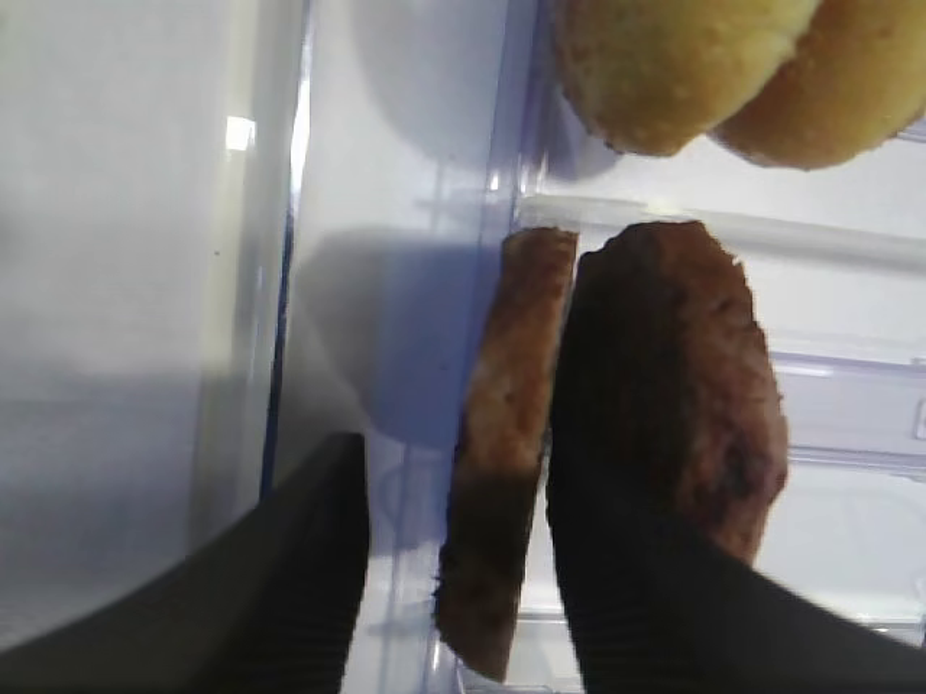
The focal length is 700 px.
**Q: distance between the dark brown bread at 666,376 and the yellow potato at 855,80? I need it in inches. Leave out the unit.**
2.3

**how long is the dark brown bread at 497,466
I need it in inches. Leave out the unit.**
3.0

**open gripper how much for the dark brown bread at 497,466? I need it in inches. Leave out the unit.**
0.5

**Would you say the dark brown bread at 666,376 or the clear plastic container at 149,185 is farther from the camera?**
clear plastic container

